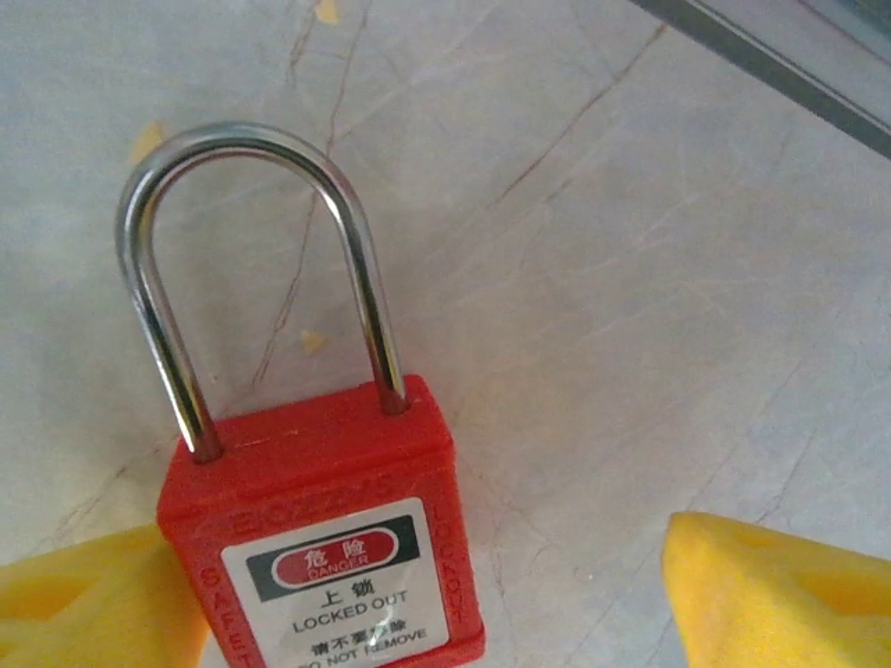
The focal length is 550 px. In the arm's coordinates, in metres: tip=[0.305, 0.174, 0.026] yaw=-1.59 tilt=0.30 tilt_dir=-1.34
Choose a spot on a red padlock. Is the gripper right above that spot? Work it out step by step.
Red padlock: at (327, 536)
Spot straight below the gripper: (442, 542)
Offset right in the image ~ -0.019 m
Offset up in the image ~ 0.014 m
Image right, in the arm's axes = (cos(yaw), sin(yaw)) = (cos(-1.59), sin(-1.59)) = (-0.019, -1.000)
Image up, in the arm's axes = (-sin(yaw), cos(yaw)) = (1.000, -0.019)
Move = offset right * image right + offset up * image up = -0.019 * (-0.019, -1.000) + 0.014 * (1.000, -0.019) = (0.014, 0.019) m
Goal = tip + move = (0.305, 0.174) + (0.014, 0.019) = (0.319, 0.193) m
Distance to move = sqrt(0.014**2 + 0.019**2) = 0.024 m
Lined up (within 0.02 m)? 0.024 >= 0.02, so no
